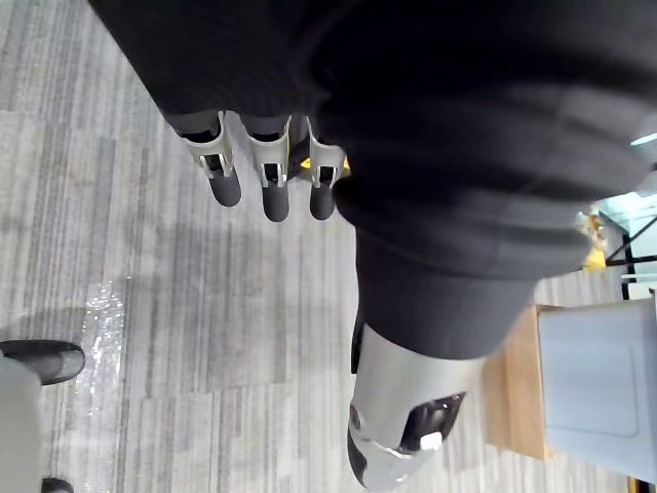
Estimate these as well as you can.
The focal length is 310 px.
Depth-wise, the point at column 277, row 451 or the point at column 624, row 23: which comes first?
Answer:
the point at column 624, row 23
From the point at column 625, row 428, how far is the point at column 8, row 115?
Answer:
around 1616 millimeters
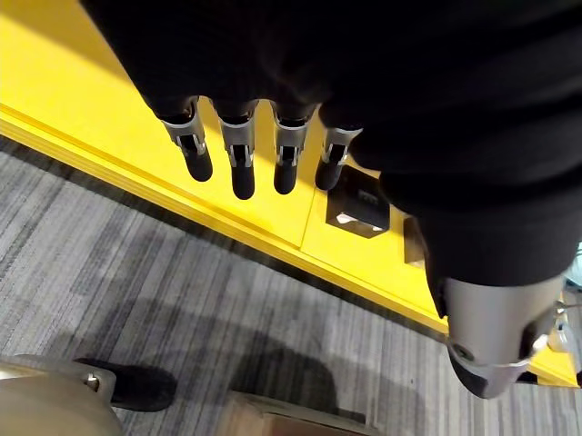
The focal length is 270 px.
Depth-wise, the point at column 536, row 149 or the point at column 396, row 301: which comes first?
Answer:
the point at column 536, row 149
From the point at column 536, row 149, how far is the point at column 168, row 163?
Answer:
around 410 millimeters
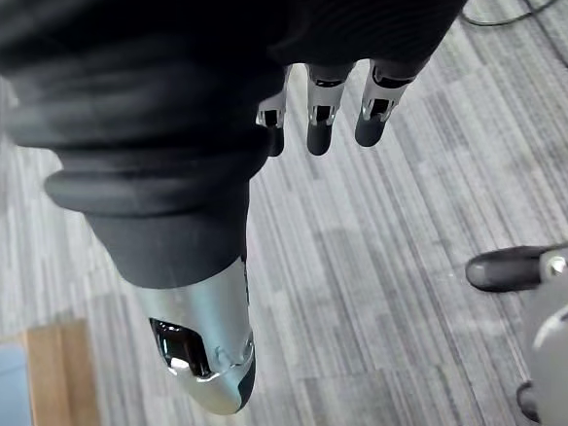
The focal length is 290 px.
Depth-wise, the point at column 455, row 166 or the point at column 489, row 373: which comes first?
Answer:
the point at column 489, row 373
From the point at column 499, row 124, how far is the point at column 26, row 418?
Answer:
around 1456 millimeters
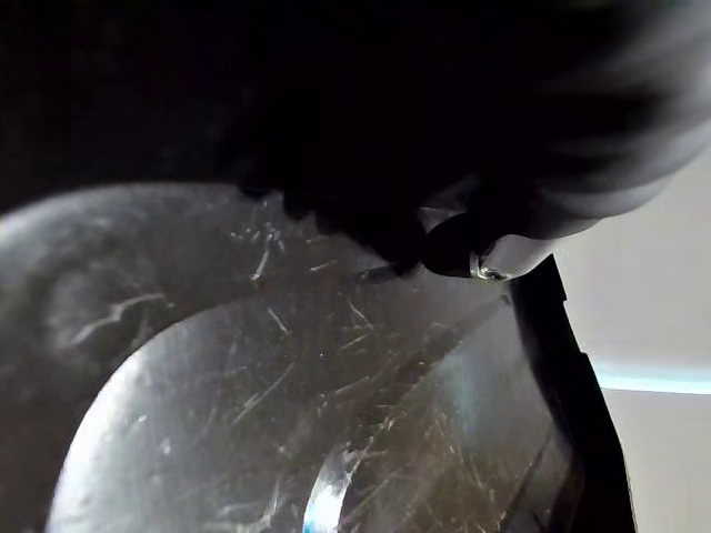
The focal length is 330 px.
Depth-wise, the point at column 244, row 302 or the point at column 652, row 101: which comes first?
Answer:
the point at column 652, row 101
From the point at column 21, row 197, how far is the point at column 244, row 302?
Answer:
around 48 millimeters
